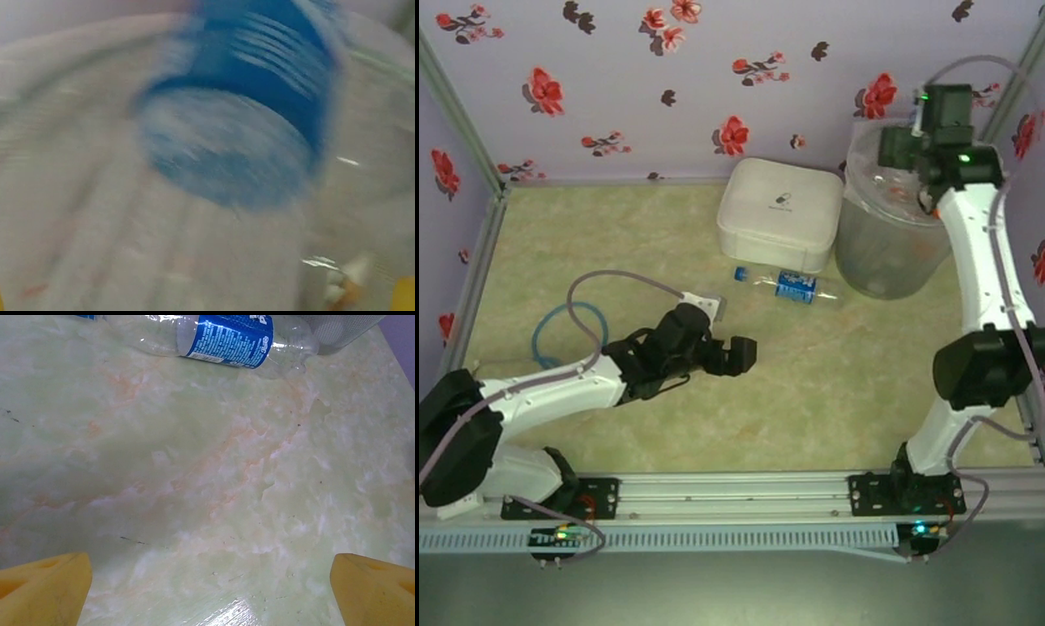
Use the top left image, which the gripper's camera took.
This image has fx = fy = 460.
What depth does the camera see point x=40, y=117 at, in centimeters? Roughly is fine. The depth is 18 cm.
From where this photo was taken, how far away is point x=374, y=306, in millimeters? Looks like 272 mm.
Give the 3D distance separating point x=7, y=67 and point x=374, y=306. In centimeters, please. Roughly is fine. The distance is about 23 cm.
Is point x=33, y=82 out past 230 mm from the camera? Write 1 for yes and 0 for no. 0
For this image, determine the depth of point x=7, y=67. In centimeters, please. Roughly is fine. I'd estimate 18 cm.
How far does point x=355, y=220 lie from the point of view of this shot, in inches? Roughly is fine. Close to 11 in.
